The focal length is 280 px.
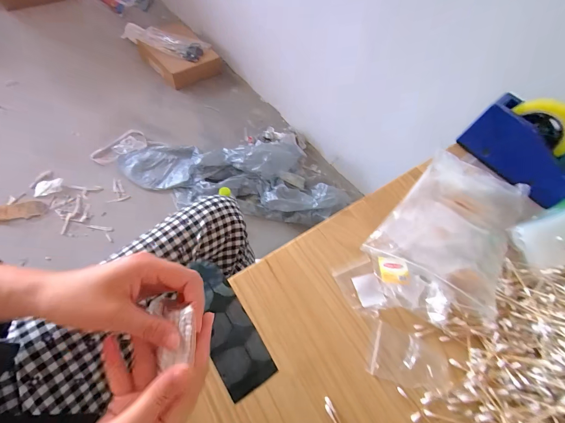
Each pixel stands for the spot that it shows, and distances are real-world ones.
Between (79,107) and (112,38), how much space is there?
0.419 meters

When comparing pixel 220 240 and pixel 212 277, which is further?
pixel 220 240

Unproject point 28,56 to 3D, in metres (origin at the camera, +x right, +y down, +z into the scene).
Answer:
(-1.180, -0.721, 1.285)

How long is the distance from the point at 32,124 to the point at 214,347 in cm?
138.3

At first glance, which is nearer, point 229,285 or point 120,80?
point 229,285

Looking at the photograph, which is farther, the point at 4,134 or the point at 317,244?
the point at 4,134

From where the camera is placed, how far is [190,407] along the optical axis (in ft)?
0.693

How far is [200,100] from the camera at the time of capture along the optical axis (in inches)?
50.52

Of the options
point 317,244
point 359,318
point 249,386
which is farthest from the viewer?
point 317,244

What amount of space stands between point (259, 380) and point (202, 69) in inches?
52.34

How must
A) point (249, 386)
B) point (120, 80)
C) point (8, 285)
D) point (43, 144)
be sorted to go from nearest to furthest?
point (8, 285)
point (249, 386)
point (43, 144)
point (120, 80)

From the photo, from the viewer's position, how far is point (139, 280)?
0.753ft

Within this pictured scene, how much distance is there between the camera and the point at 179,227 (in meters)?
0.411

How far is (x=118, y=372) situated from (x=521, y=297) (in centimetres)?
50.6

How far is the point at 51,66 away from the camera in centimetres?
127.2

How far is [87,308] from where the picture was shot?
0.692 feet

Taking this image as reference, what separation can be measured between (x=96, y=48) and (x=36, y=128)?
1.583ft

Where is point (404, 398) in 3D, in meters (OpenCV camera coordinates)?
(0.147, 0.226, 0.333)

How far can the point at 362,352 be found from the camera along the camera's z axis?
35.1 centimetres

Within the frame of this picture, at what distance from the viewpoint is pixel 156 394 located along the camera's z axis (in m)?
0.199

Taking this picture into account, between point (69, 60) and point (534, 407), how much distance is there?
185.0 cm

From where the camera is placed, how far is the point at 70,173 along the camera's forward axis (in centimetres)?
104.7

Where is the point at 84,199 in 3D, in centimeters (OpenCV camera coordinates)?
(-71.7, -4.4, 100.2)
